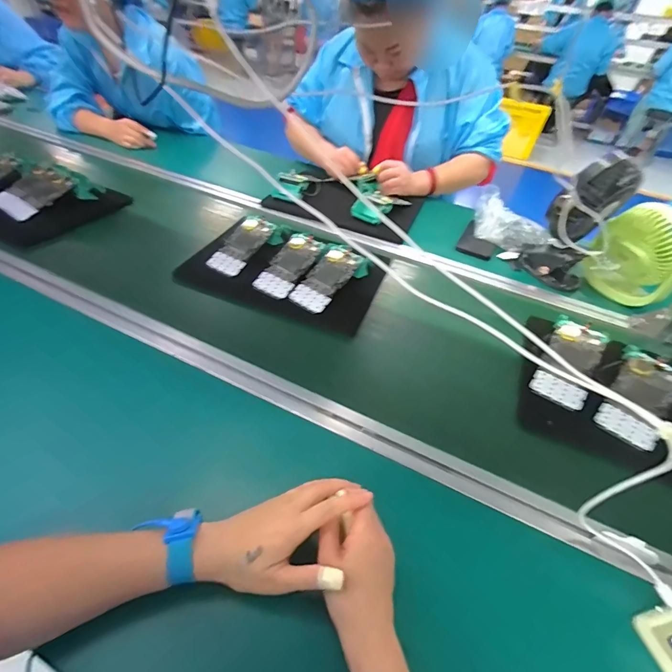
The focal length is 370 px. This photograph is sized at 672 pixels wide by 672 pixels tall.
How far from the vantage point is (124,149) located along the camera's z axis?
102.8 centimetres

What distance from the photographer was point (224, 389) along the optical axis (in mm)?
551

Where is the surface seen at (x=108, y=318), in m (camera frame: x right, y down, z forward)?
(-0.381, -0.030, 0.617)

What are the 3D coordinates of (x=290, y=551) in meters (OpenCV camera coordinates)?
(-0.040, 0.191, 0.328)

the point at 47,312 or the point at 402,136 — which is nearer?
the point at 47,312

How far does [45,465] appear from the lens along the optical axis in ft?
2.820

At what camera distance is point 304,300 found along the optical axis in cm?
63.3

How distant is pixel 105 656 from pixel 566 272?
0.941 meters

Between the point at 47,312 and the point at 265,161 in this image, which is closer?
the point at 47,312

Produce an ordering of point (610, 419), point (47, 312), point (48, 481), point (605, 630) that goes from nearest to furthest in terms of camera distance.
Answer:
1. point (605, 630)
2. point (610, 419)
3. point (47, 312)
4. point (48, 481)

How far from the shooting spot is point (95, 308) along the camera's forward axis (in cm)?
61.8

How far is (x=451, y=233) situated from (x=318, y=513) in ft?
2.679

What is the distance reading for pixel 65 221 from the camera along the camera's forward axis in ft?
2.566

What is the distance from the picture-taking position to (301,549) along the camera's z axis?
35.7cm

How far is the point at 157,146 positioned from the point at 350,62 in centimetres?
58.5

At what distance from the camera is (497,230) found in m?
0.812

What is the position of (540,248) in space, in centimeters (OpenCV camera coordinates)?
(43.9, -18.8, 79.3)

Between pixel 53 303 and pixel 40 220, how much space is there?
251 mm

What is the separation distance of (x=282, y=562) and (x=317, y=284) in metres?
0.442

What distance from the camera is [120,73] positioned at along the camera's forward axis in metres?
1.057

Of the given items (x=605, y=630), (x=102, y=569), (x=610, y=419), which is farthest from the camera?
(x=610, y=419)

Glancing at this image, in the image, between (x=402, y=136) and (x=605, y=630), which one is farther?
(x=402, y=136)

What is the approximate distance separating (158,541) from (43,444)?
28.31 inches
